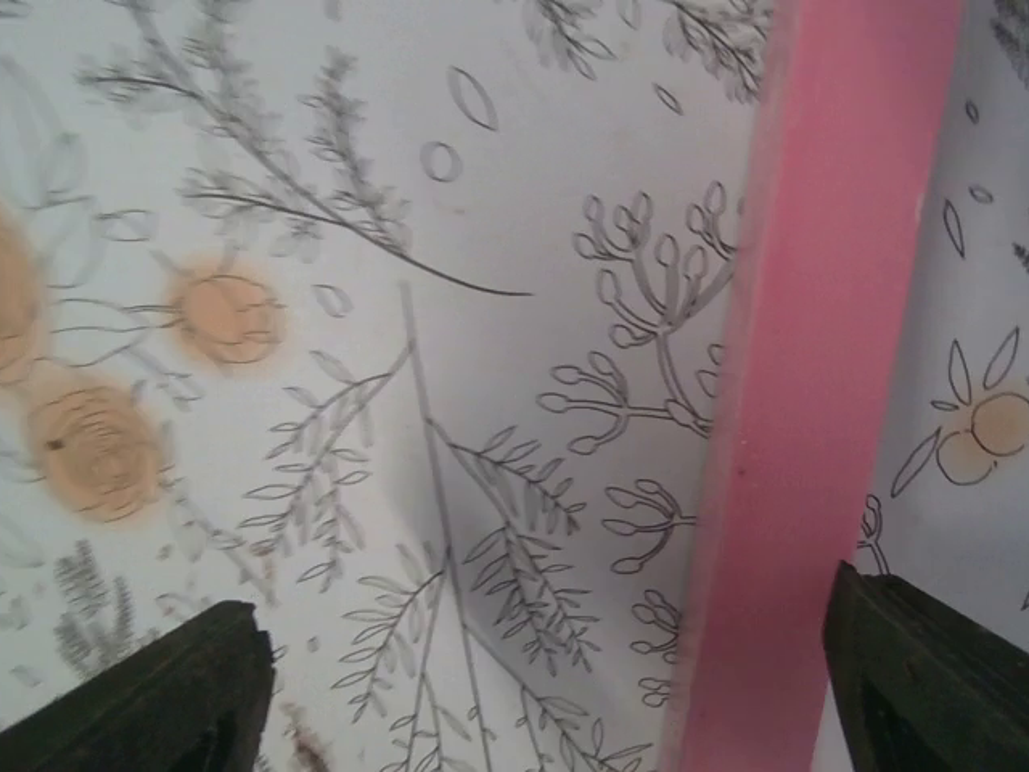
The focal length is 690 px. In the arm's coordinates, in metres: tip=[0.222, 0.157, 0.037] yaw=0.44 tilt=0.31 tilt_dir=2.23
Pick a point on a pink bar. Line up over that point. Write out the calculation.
Pink bar: pixel (862, 52)
Spot straight below the gripper: (560, 555)
Offset right in the image ≈ 0.042 m
Offset up in the image ≈ 0.077 m
Image right, in the arm's axes = (cos(yaw), sin(yaw)) = (cos(0.44), sin(0.44)) = (0.905, 0.426)
Image up, in the arm's axes = (-sin(yaw), cos(yaw)) = (-0.426, 0.905)
Move = offset right × image right + offset up × image up = 0.042 × (0.905, 0.426) + 0.077 × (-0.426, 0.905) = (0.005, 0.088) m
Target = tip + move = (0.222, 0.157) + (0.005, 0.088) = (0.227, 0.245) m
Length of the move = √(0.005² + 0.088²) = 0.088 m
Already lined up (within 0.02 m)? 0.088 ≥ 0.02, so no
